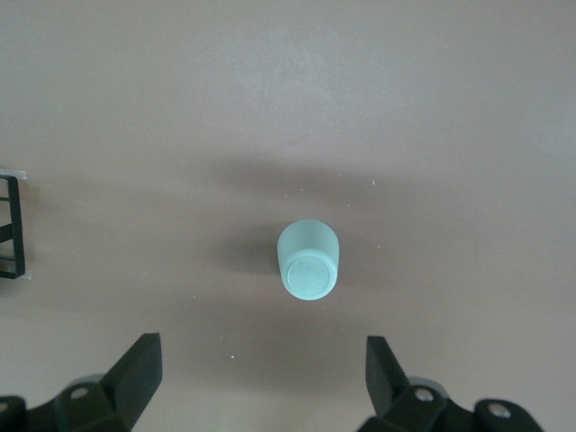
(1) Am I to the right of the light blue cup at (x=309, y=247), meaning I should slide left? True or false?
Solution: False.
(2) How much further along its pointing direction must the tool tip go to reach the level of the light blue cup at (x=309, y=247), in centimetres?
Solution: Estimated 19.5 cm.
